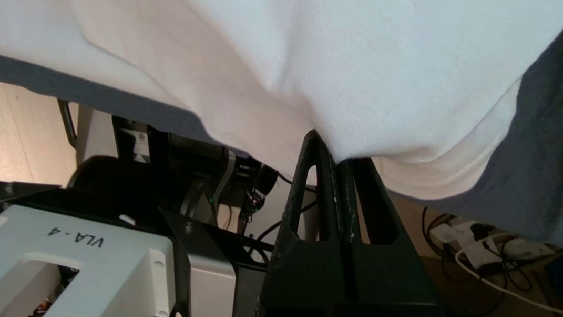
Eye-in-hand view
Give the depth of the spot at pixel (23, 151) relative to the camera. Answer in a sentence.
The depth of the spot at pixel (23, 151) is 1153 mm.
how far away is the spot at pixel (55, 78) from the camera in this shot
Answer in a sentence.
Seen from the camera, the spot at pixel (55, 78) lies at a depth of 291 mm.
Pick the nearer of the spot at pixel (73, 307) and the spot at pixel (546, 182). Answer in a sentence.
Depth-wise, of the spot at pixel (73, 307) and the spot at pixel (546, 182), the nearer is the spot at pixel (546, 182).
